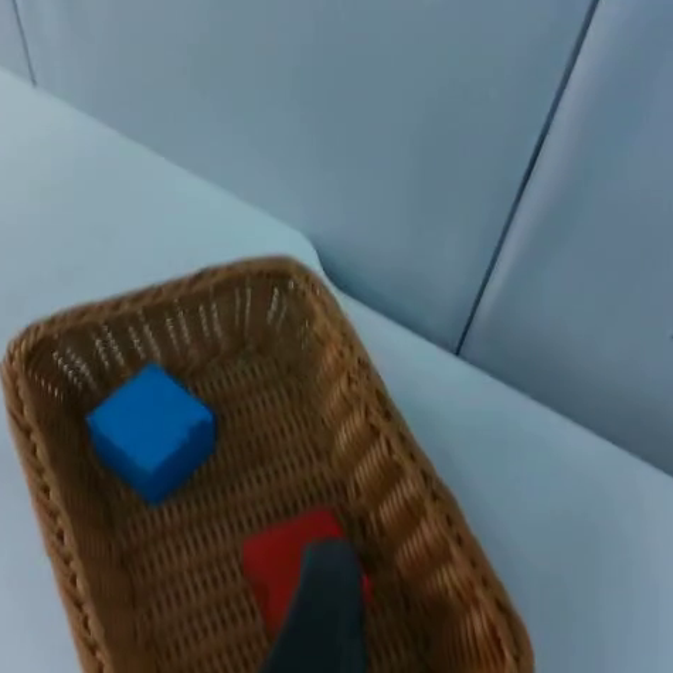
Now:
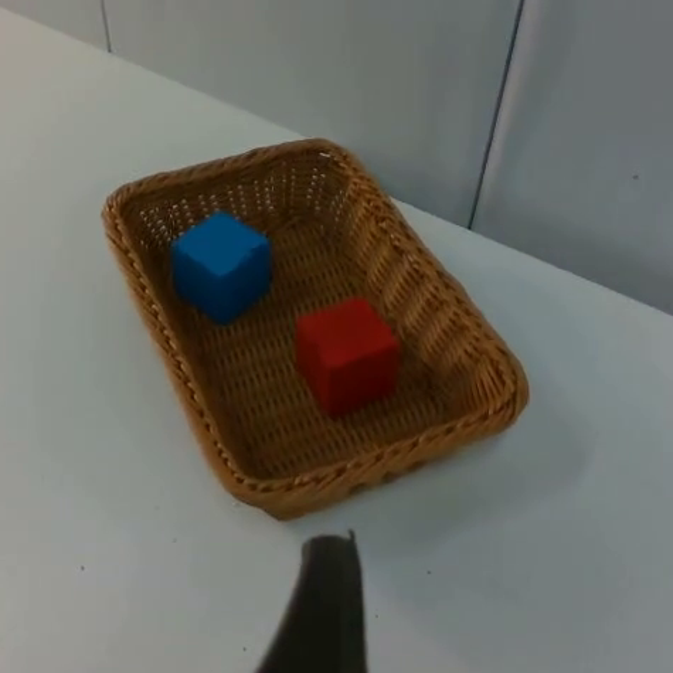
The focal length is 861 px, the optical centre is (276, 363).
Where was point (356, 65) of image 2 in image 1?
[331, 152]
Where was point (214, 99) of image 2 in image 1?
[160, 153]
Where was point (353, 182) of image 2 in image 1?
[322, 322]
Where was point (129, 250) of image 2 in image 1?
[32, 428]
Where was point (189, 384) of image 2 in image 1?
[97, 653]
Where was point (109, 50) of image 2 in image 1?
[33, 81]
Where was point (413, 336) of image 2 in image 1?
[388, 536]
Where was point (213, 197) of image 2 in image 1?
[147, 327]
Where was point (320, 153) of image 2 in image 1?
[282, 279]
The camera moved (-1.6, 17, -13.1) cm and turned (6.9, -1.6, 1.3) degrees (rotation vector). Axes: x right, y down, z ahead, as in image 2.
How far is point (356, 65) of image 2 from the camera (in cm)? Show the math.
Match in image 1: (331, 152)
Lens distortion: small
With the camera's turn undone = (331, 152) rotated by (-6.9, 1.6, -1.3) degrees = (350, 258)
Shift in y = 258 − 65 = 193 px
Pixels from centre = 258 − 363 = -105 px
Depth = (focal length × move down − pixels from centre × move ahead) ÷ shift = (861 × 17 − (-105) × (-13.1)) ÷ 193 = (14637 − 1375.5) ÷ 193 = 13261.5 ÷ 193 = 68.7 cm
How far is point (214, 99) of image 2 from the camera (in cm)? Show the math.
Match in image 1: (160, 153)
Lens distortion: small
With the camera's turn undone = (160, 153) rotated by (-6.9, 1.6, -1.3) degrees = (183, 263)
Shift in y = 263 − 99 = 164 px
Pixels from centre = 263 − 363 = -100 px
Depth = (focal length × move down − pixels from centre × move ahead) ÷ shift = (861 × 17 − (-100) × (-13.1)) ÷ 164 = (14637 − 1310) ÷ 164 = 13327 ÷ 164 = 81.3 cm
